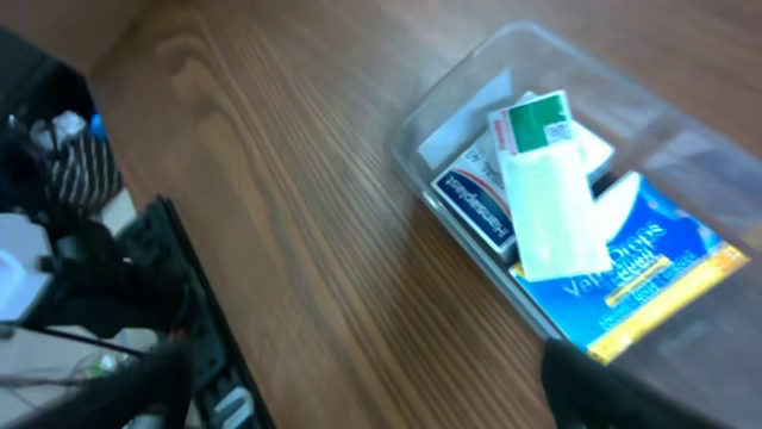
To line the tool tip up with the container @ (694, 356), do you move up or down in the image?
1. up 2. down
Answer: 2.
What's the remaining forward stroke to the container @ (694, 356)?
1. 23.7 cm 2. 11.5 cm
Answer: 2.
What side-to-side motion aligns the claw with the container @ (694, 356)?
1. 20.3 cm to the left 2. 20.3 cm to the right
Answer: 2.
